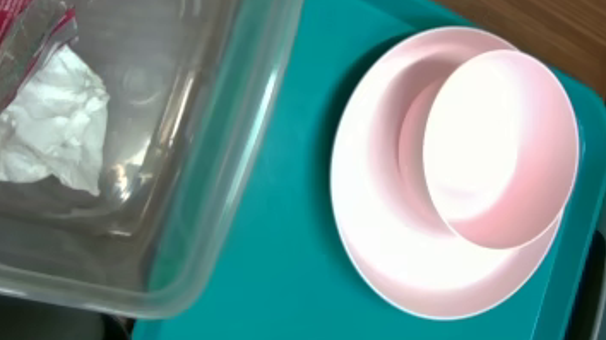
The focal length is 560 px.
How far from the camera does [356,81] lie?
34.6 cm

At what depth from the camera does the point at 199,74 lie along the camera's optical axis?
0.304 meters

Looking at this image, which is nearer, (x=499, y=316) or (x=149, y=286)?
(x=149, y=286)

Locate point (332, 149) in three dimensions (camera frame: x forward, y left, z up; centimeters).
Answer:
(32.7, -1.8, 1.2)

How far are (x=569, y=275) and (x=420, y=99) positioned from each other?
0.190 meters

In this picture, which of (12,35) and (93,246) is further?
(93,246)

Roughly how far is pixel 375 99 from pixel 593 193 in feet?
0.662

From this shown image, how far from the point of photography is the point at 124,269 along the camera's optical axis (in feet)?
0.962

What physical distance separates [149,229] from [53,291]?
104 millimetres

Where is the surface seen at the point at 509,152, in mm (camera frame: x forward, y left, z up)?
(376, -142, 12)

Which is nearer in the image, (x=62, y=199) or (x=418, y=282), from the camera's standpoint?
(x=62, y=199)

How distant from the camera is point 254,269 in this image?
1.072 feet

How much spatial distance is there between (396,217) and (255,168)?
9.7 centimetres

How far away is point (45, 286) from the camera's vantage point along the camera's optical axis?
0.633 ft

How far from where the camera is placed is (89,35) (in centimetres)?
28.6

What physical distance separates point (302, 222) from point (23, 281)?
0.572ft

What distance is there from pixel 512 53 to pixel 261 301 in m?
0.210

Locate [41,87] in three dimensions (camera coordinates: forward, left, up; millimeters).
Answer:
(255, 117, 37)

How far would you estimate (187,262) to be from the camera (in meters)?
0.211

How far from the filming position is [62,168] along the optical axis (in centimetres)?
26.1

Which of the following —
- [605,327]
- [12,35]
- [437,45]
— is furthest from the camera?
[605,327]

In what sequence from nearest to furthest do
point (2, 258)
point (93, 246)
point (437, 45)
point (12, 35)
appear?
1. point (12, 35)
2. point (2, 258)
3. point (93, 246)
4. point (437, 45)

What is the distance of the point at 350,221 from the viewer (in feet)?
1.104
